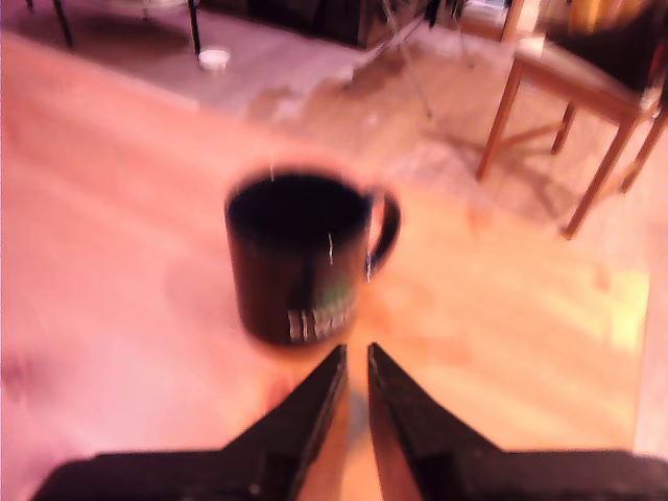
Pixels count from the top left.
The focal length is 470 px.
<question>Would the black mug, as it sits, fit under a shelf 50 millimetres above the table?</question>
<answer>no</answer>
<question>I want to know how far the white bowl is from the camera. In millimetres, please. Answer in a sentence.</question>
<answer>The distance from the camera to the white bowl is 2279 millimetres.</answer>
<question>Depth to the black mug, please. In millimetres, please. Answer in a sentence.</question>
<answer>The camera sees the black mug at a depth of 232 millimetres.</answer>
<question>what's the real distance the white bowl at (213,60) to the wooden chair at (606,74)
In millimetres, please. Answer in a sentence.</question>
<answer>The Euclidean distance from the white bowl at (213,60) to the wooden chair at (606,74) measures 1714 millimetres.</answer>
